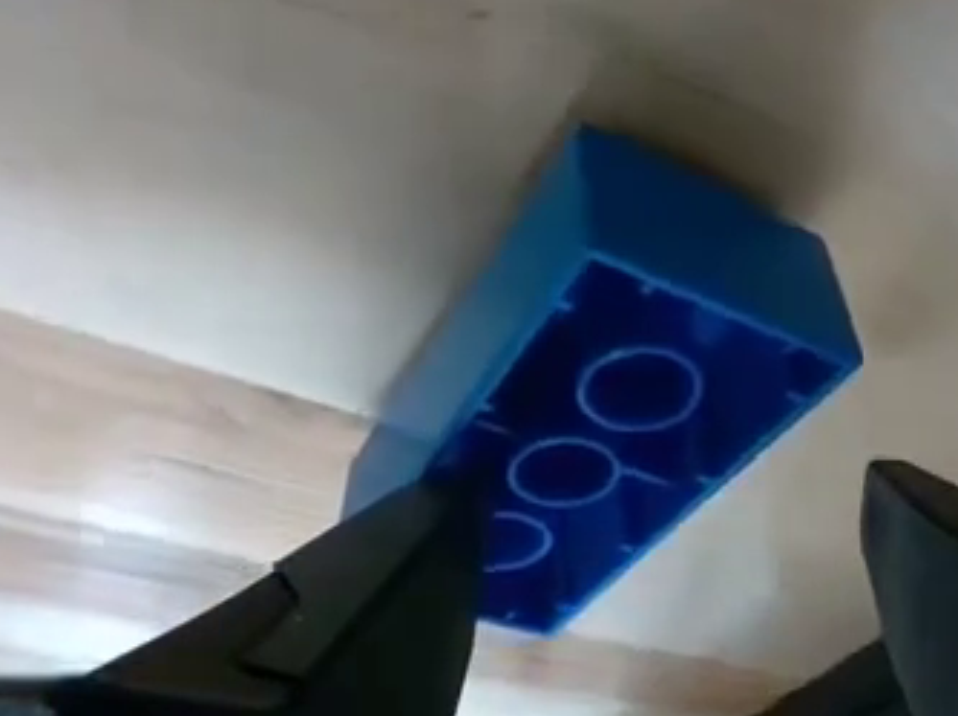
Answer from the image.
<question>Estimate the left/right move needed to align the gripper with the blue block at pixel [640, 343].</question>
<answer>Left: 0.6 cm</answer>
